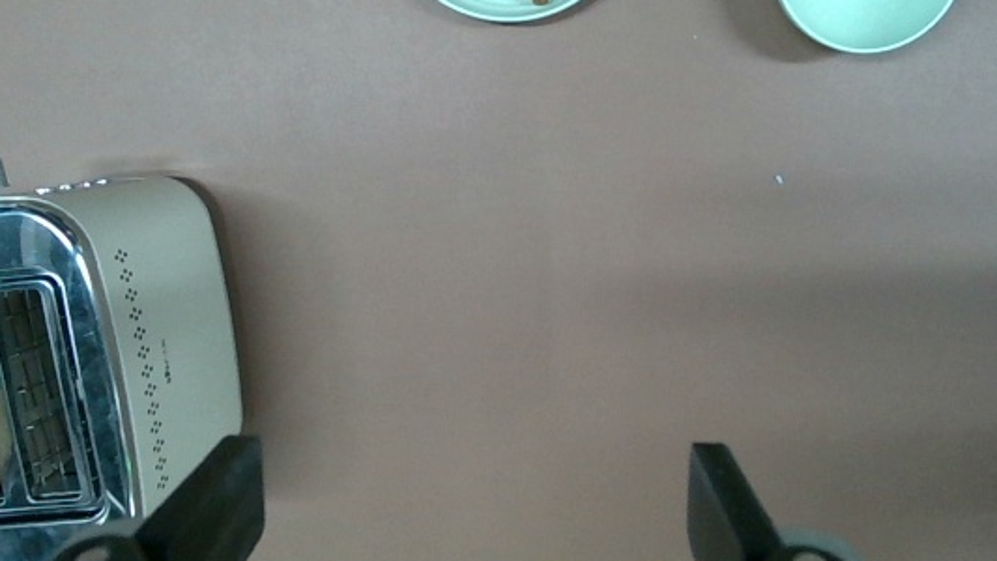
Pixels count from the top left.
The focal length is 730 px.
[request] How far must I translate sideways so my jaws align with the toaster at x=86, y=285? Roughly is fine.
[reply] 258 millimeters left
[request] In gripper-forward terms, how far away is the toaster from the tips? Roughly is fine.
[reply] Roughly 279 millimeters
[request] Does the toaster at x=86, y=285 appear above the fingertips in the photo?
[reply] Yes
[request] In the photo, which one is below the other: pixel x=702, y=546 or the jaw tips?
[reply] Pixel x=702, y=546
